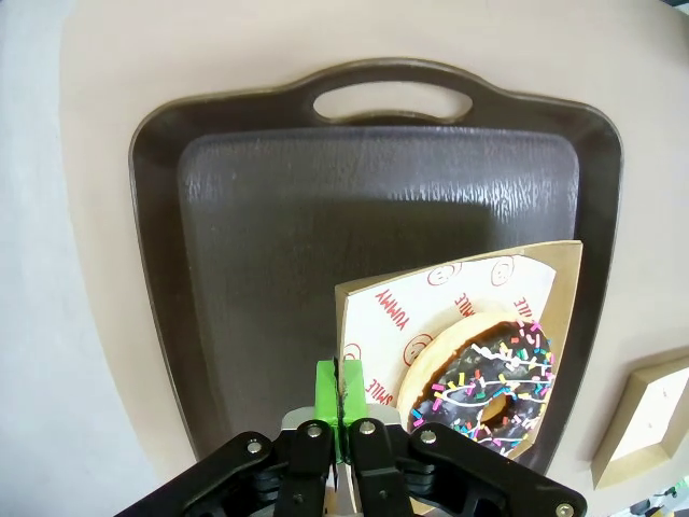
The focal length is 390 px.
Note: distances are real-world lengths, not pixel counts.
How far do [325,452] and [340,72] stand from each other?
6.40 inches

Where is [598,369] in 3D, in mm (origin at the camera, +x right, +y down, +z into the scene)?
(216, 90, 274)

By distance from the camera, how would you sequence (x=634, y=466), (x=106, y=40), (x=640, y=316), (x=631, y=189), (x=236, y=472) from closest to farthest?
1. (x=236, y=472)
2. (x=106, y=40)
3. (x=631, y=189)
4. (x=640, y=316)
5. (x=634, y=466)

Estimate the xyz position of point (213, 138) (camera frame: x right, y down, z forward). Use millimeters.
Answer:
(-76, -73, 210)

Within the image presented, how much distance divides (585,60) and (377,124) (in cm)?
15.1

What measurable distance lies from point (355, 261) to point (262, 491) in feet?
0.521

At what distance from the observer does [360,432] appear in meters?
0.101

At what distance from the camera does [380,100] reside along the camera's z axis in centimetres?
20.6

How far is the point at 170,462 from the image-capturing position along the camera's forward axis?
29.2 cm

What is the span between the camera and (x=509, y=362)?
0.153 metres

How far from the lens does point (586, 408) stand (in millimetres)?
288

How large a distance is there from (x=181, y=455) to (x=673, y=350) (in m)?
0.468

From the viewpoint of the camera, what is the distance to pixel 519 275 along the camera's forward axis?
0.160m

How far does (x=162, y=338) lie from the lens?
0.230 m

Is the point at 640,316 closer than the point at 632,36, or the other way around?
the point at 632,36

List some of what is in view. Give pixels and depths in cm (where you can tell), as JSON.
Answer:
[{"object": "donut", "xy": [490, 376]}, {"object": "tray", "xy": [322, 214], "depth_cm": 22.6}]

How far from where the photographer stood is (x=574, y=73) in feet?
0.658

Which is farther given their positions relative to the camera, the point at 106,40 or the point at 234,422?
the point at 234,422
